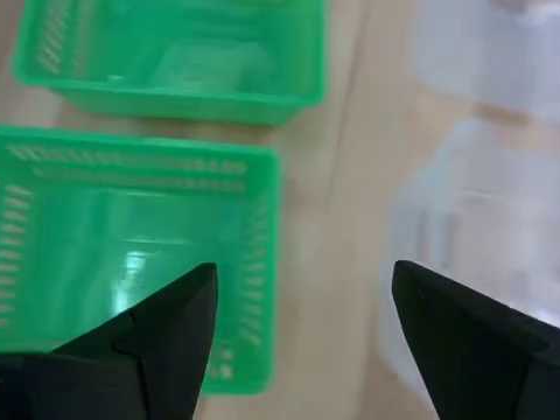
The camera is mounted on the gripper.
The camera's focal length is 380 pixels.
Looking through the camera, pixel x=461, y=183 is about 254 millimetres away.
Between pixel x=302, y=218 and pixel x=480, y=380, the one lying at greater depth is pixel x=302, y=218.
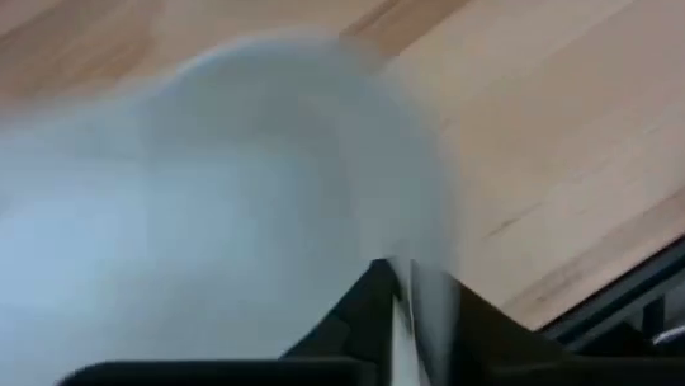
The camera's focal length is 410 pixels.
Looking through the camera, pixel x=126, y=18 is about 122 millimetres away.
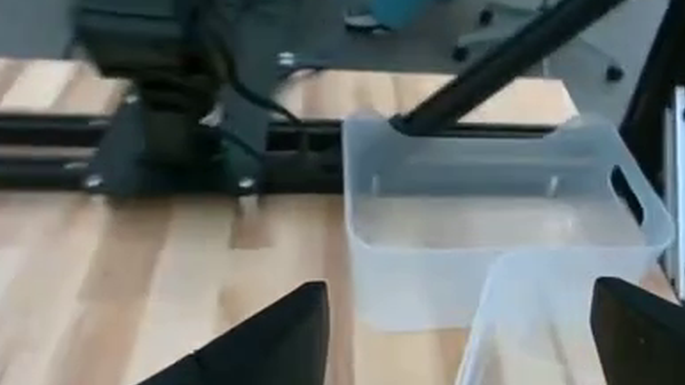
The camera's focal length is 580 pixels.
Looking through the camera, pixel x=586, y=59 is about 2230 millimetres away.
